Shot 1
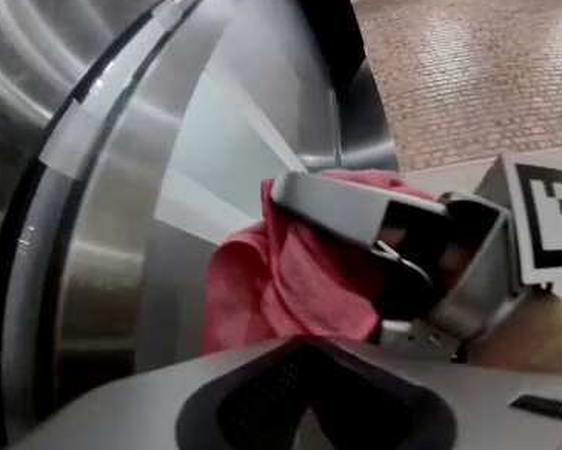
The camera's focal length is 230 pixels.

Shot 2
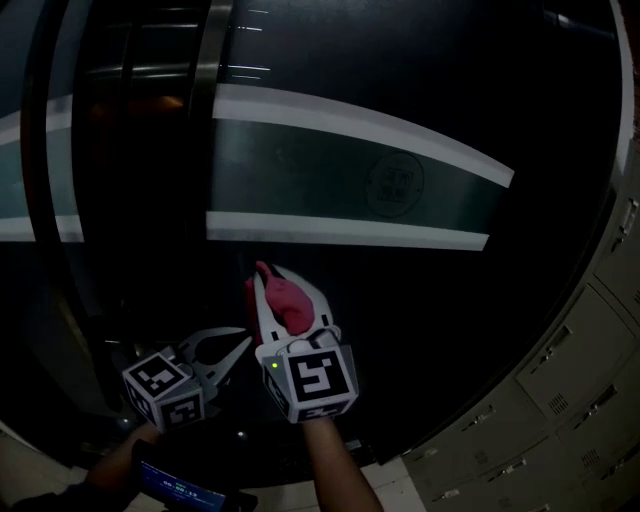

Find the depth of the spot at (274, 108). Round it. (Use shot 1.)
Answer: Roughly 16 inches.
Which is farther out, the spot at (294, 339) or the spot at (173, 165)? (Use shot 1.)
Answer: The spot at (173, 165).
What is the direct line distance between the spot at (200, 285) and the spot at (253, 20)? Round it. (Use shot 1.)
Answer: Roughly 20 inches.
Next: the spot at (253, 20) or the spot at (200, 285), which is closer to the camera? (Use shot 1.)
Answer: The spot at (200, 285).
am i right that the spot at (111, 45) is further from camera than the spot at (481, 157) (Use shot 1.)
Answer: No.
